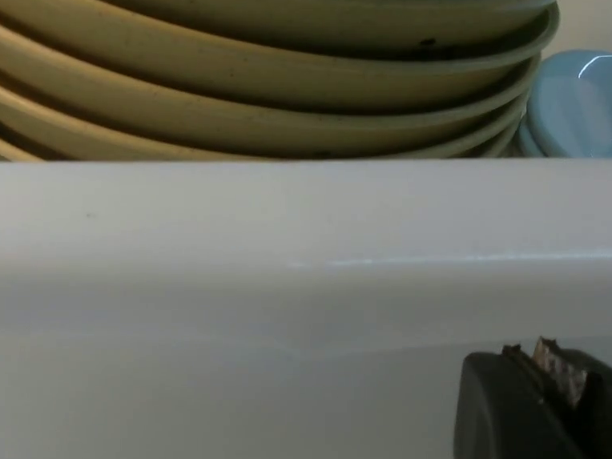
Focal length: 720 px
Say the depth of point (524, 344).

12.1 cm from the camera.

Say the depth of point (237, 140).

18.1 cm from the camera.

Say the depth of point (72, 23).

16.8 cm from the camera.

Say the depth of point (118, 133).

17.8 cm from the camera.

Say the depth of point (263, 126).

17.8 cm from the camera.

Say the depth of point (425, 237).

11.0 cm from the camera.

